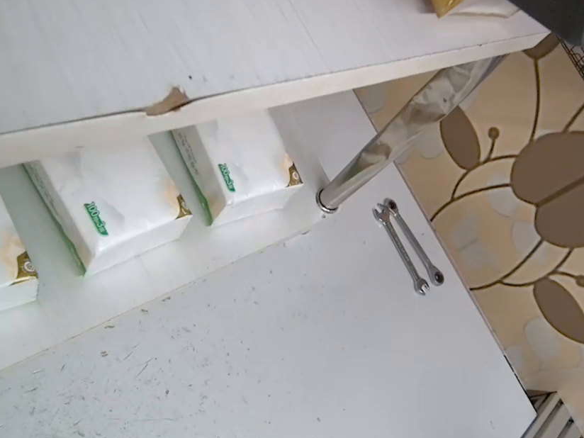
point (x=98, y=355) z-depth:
17.2 inches
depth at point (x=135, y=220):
14.7 inches
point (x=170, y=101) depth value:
6.2 inches
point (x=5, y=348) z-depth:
13.8 inches
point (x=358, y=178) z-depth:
19.8 inches
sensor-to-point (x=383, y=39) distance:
9.0 inches
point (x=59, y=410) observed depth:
15.9 inches
